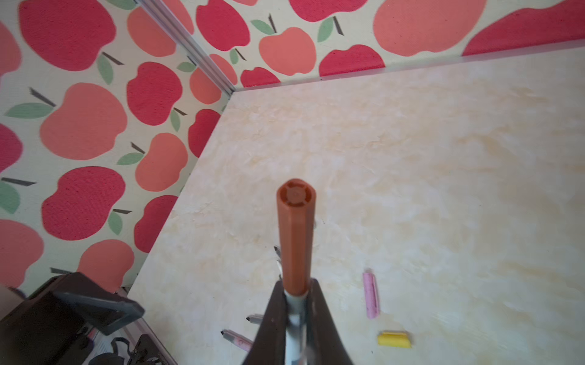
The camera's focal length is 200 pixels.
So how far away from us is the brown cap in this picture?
about 6.3 centimeters

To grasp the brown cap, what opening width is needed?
about 1.1 centimeters

